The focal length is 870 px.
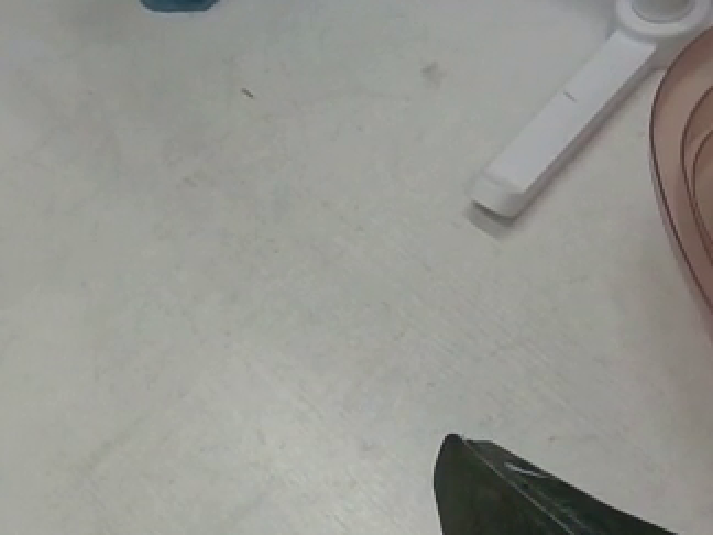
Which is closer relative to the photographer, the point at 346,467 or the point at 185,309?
the point at 346,467

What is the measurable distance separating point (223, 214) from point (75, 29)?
235 mm

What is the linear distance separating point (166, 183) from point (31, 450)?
0.676 feet

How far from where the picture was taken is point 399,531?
1.510ft

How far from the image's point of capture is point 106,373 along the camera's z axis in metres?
0.524

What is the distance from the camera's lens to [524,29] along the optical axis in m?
0.638

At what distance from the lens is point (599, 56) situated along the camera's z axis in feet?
1.948

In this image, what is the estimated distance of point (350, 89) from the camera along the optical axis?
0.626 m

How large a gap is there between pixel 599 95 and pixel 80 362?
365 mm

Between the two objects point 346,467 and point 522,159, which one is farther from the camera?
point 522,159

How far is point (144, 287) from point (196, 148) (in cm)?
11.5

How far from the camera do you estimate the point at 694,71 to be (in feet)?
1.559

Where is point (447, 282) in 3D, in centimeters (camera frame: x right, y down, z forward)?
(5.3, 1.0, 53.8)

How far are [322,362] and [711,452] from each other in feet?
0.690

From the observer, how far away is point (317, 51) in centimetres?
64.8

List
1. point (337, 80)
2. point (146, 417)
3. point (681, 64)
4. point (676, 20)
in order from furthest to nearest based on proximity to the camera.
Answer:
point (337, 80), point (676, 20), point (146, 417), point (681, 64)

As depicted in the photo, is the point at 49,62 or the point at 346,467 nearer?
the point at 346,467

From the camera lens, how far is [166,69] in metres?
0.656

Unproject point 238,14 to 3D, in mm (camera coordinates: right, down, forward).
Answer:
(-92, -194, 676)

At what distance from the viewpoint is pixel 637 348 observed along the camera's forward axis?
506mm

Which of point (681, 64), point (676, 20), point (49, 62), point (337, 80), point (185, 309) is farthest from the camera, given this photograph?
point (49, 62)

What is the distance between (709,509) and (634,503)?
35 mm

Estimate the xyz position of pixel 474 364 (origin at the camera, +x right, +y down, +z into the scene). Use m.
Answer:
(0.065, 0.056, 0.508)
